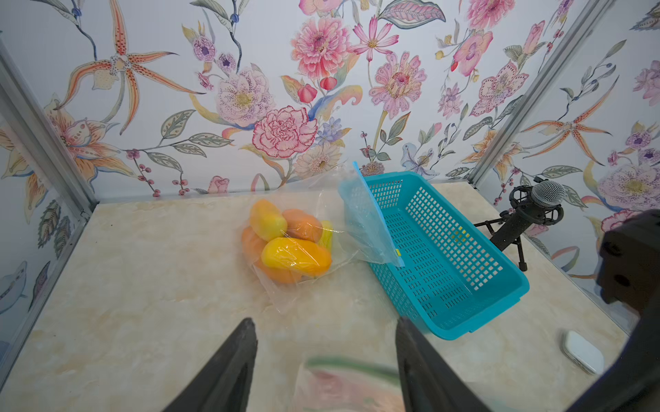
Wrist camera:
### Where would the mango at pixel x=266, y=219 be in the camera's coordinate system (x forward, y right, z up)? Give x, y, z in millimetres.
(397, -103, -30)

